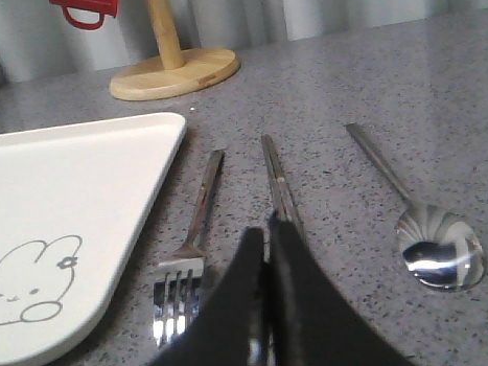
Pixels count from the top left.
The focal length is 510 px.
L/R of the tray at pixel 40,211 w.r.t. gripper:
left
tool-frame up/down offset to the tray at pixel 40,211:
4.3 inches down
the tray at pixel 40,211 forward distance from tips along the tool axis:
8.2 inches
